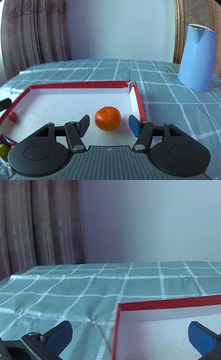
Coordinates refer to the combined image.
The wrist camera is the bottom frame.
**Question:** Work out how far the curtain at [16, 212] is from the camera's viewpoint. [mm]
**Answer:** ~810 millimetres

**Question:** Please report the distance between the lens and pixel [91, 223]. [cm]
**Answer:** ~131.4 centimetres

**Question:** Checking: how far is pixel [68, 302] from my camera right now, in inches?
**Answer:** ~15.1 inches

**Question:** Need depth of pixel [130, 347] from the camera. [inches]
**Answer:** ~9.2 inches

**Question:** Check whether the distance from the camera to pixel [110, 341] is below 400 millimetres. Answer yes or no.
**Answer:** yes

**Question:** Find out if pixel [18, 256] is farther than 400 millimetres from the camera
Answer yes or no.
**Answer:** yes

